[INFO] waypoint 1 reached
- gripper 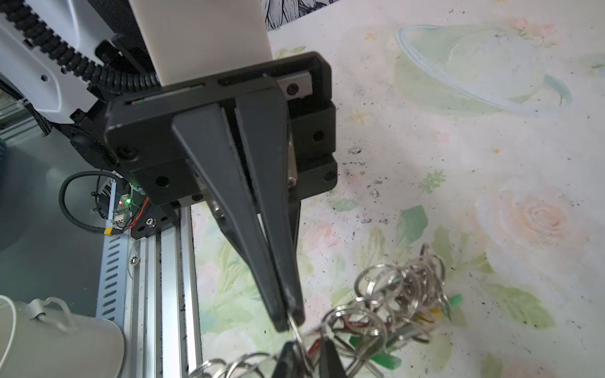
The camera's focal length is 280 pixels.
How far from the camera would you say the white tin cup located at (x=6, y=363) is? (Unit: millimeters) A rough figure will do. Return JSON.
{"estimate_mm": 210}
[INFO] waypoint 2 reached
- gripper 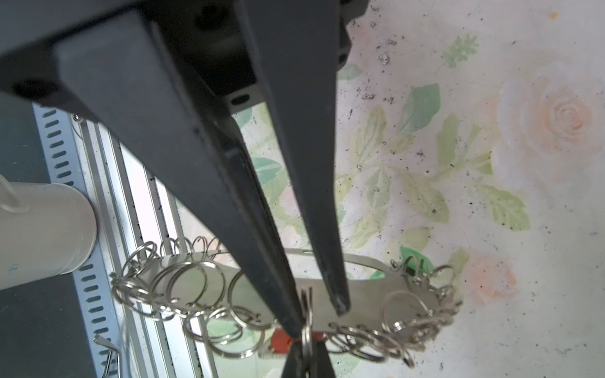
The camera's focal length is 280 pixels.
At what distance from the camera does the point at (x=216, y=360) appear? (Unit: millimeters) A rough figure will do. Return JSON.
{"estimate_mm": 283}
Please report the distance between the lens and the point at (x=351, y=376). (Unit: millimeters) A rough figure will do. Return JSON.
{"estimate_mm": 263}
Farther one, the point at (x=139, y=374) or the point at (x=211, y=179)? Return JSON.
{"estimate": "point at (x=139, y=374)"}
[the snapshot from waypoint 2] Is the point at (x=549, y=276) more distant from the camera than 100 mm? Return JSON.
{"estimate": true}
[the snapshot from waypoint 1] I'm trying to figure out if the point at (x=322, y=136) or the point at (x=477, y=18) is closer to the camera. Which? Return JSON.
{"estimate": "point at (x=322, y=136)"}
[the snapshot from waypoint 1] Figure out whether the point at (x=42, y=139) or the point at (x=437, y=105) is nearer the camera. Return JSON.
{"estimate": "point at (x=437, y=105)"}
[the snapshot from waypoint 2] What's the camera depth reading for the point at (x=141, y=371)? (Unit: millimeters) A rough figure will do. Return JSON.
{"estimate_mm": 291}
